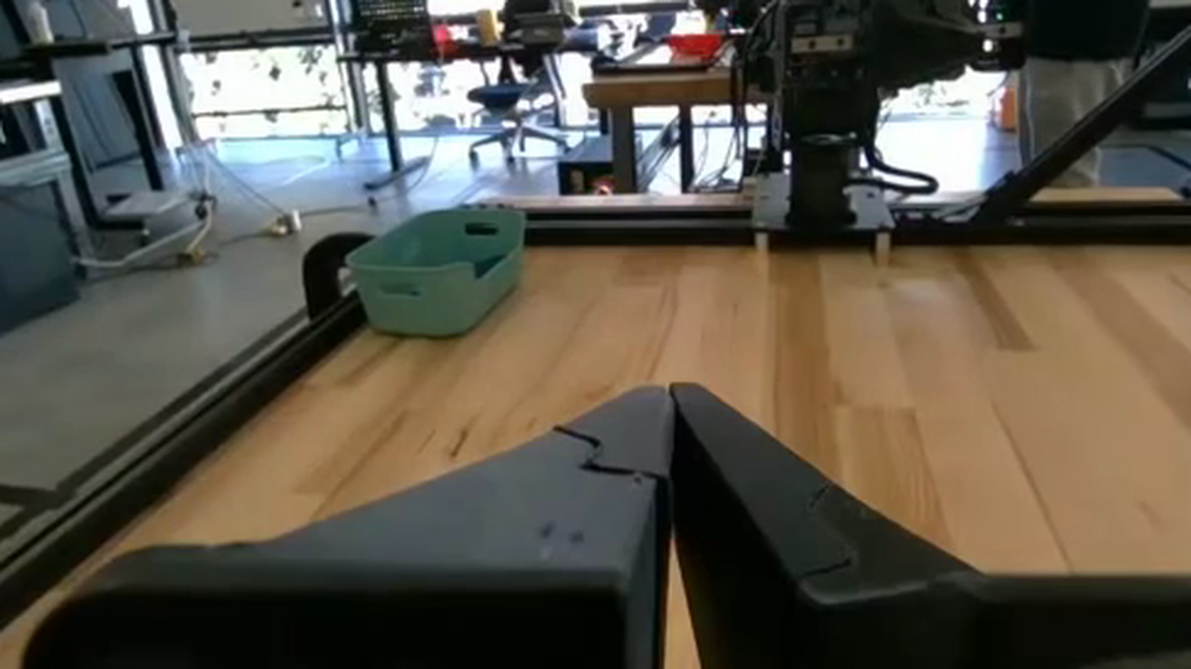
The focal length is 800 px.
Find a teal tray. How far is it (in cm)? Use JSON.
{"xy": [432, 246], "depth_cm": 71.4}
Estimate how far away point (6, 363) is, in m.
2.83
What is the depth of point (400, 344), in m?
0.60
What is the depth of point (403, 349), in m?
0.59
